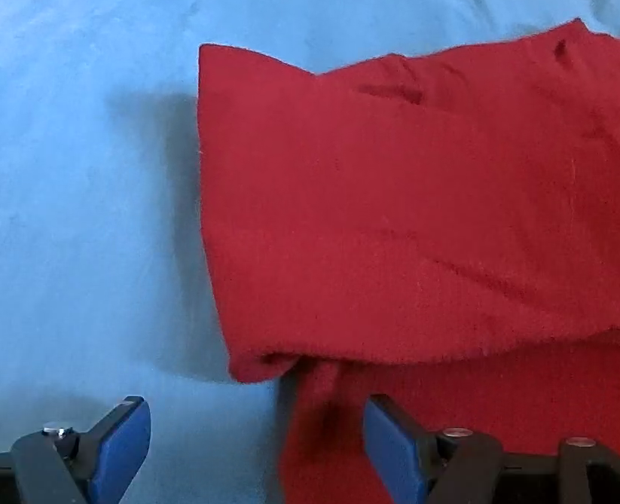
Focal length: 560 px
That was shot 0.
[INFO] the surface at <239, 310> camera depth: 156 millimeters
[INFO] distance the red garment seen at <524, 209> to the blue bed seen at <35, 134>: 206 millimeters
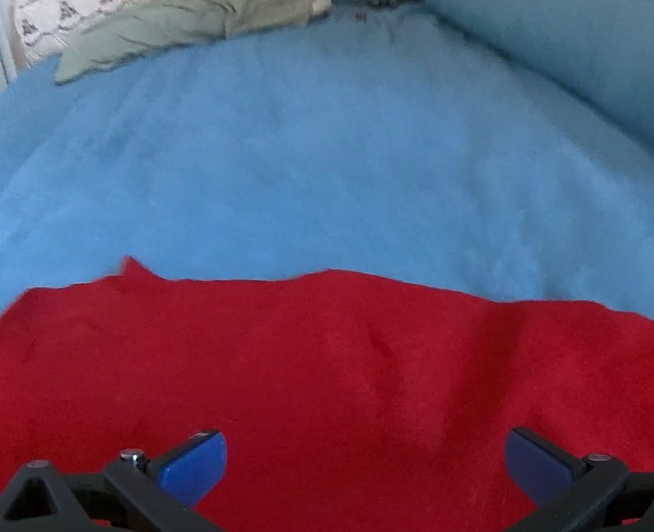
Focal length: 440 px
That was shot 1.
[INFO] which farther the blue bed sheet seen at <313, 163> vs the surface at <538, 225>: the blue bed sheet seen at <313, 163>
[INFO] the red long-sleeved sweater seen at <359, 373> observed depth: 188 millimeters
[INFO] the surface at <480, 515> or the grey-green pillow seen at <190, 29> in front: the surface at <480, 515>
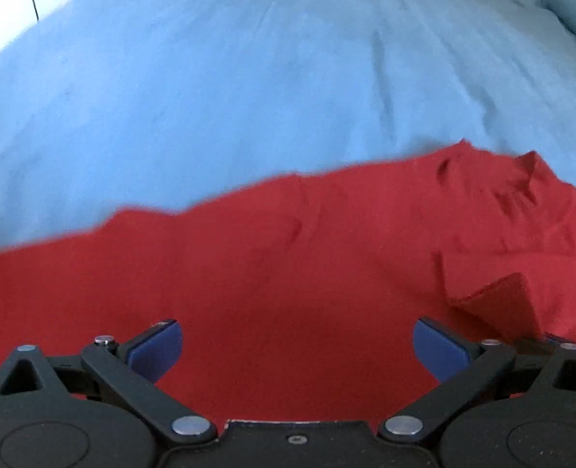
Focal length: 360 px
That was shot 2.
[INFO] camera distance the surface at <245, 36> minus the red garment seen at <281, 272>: 188 millimeters
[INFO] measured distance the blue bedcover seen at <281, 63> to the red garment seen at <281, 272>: 249 millimeters
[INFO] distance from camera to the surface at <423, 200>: 232 millimeters
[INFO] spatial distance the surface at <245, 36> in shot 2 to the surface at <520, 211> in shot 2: 354 millimeters
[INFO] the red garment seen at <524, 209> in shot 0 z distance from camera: 194 millimeters
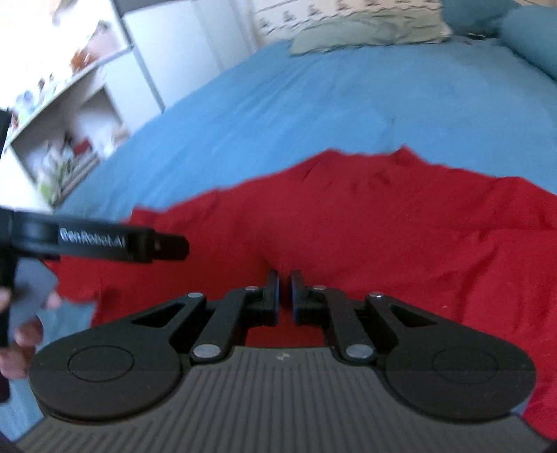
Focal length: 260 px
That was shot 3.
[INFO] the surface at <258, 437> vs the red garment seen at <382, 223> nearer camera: the surface at <258, 437>
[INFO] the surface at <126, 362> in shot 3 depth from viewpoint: 50 millimeters
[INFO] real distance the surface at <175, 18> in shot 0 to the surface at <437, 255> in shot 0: 213 millimeters
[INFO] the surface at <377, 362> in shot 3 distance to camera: 57 millimeters
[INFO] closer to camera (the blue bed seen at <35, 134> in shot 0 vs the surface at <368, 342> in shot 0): the surface at <368, 342> in shot 0
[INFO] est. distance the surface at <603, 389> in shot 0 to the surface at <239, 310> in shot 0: 119 millimeters
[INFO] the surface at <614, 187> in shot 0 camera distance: 204 millimeters
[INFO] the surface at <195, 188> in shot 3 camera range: 301 millimeters
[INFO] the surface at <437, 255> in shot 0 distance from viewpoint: 177 millimeters
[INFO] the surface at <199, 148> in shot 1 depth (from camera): 399 millimeters
